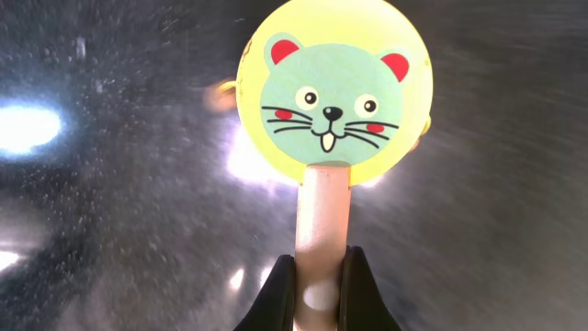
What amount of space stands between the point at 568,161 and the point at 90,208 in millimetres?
338

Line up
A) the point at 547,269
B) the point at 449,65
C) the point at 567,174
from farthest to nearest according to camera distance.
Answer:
the point at 547,269 > the point at 567,174 > the point at 449,65

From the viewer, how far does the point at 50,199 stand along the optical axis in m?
0.215

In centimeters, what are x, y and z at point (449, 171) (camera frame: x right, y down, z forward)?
(10.9, 0.2, 20.7)

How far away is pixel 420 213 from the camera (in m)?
0.216

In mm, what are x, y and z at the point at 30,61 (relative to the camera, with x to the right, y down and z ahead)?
(-158, -65, 181)

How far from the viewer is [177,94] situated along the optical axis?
0.190 metres

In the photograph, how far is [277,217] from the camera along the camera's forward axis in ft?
0.728

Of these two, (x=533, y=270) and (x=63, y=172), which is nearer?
(x=63, y=172)

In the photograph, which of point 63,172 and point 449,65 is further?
point 63,172

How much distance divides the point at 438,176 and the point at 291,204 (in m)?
0.105

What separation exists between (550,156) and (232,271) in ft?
0.799

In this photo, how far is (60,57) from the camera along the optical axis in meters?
0.180

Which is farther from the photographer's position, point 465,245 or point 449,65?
point 465,245

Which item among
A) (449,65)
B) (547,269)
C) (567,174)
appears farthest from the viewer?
(547,269)

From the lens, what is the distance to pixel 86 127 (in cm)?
19.6

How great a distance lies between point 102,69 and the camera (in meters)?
0.183

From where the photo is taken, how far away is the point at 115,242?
0.745 ft

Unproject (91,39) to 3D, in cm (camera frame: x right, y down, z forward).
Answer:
(-11.9, -7.6, 17.7)

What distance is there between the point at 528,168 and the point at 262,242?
196 mm

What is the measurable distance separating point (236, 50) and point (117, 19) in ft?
0.230

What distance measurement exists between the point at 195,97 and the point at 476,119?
18.3 cm

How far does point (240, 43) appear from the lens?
17.9 centimetres
